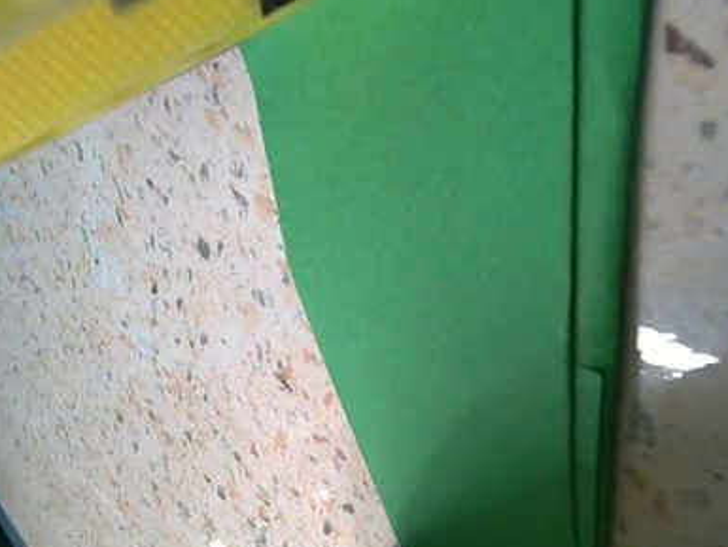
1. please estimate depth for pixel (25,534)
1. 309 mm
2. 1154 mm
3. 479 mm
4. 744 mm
1. 309 mm
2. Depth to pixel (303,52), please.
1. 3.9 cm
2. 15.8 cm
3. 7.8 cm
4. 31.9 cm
3. 7.8 cm
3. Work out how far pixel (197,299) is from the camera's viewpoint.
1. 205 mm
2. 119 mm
2. 119 mm
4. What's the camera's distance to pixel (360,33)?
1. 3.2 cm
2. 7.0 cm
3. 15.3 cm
2. 7.0 cm
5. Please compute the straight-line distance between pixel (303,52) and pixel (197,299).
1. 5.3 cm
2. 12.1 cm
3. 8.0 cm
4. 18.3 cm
1. 5.3 cm
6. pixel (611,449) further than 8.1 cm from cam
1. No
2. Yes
1. No
